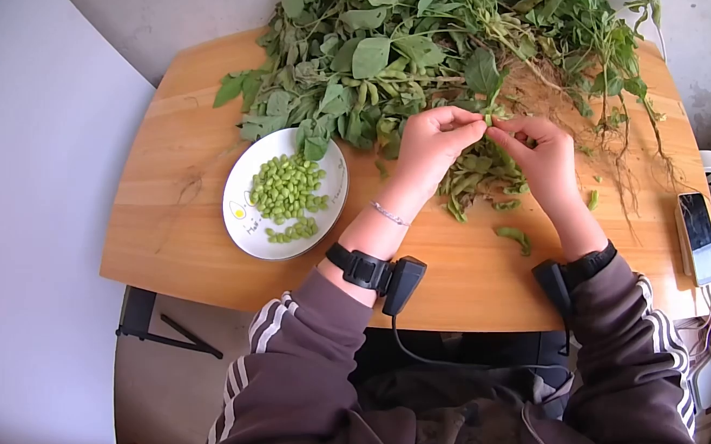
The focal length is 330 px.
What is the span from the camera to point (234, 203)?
49.2 cm

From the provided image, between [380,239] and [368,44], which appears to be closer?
[380,239]

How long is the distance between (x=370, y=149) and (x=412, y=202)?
0.156 m

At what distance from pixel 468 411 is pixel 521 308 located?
0.155 m

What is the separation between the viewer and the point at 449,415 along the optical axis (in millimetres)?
292

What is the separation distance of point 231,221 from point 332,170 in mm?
171

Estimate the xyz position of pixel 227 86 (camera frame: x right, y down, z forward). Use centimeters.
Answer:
(-27.0, -26.6, 59.9)

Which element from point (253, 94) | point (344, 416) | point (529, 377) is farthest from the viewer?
point (253, 94)

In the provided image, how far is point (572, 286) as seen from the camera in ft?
1.044

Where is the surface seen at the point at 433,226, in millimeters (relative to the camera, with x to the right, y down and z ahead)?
(104, 6, 434)

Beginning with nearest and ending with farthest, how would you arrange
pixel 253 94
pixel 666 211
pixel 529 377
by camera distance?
pixel 666 211, pixel 529 377, pixel 253 94

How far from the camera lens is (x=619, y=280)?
27.7 cm

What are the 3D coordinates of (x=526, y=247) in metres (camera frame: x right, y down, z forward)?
(0.218, 0.034, 0.386)

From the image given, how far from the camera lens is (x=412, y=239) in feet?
1.449

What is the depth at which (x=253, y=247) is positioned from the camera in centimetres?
46.1

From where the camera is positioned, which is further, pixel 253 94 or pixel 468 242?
pixel 253 94

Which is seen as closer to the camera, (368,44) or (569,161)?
(569,161)

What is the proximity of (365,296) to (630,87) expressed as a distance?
0.511 metres

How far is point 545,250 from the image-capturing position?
1.247 ft

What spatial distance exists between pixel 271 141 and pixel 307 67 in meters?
0.130

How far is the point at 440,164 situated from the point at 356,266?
14.3cm

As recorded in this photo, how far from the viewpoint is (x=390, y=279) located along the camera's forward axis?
370 millimetres

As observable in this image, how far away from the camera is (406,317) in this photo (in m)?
0.410
